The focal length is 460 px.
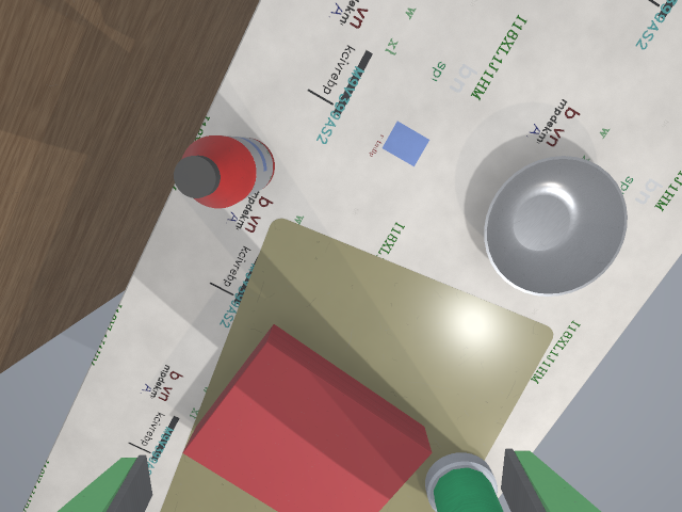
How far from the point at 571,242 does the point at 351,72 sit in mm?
313

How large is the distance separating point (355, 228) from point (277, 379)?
191 mm

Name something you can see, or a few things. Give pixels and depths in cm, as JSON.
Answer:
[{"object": "bottle", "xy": [224, 170], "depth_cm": 35.2}, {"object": "box", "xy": [307, 434], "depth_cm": 53.2}, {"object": "bowl", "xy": [555, 226], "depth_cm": 52.4}]

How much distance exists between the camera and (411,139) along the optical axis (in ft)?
1.660

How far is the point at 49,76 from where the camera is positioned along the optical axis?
0.602 m

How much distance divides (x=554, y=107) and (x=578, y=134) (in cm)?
4.1

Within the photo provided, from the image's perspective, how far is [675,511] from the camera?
1.697m

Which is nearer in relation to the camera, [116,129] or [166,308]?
[166,308]

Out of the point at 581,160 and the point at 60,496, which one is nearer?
the point at 581,160

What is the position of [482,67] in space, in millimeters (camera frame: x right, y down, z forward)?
(150, -199, 489)

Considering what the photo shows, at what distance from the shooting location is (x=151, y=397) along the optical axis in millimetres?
581

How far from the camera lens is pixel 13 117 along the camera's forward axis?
57.8 centimetres

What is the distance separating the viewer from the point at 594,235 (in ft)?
1.688

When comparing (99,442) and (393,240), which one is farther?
(99,442)

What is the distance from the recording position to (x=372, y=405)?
0.541m

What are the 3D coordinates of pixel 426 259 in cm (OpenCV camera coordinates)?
(10.0, 0.4, 53.8)

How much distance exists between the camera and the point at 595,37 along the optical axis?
0.481 meters

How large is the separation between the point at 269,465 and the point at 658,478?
1.754 metres
